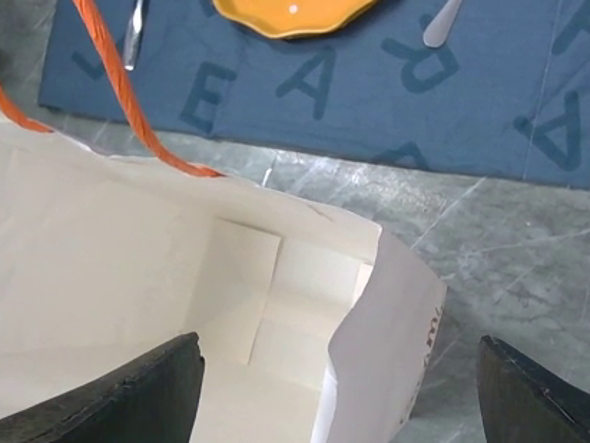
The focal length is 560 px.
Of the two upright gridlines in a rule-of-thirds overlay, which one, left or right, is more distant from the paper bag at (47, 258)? right
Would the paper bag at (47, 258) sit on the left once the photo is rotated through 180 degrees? no
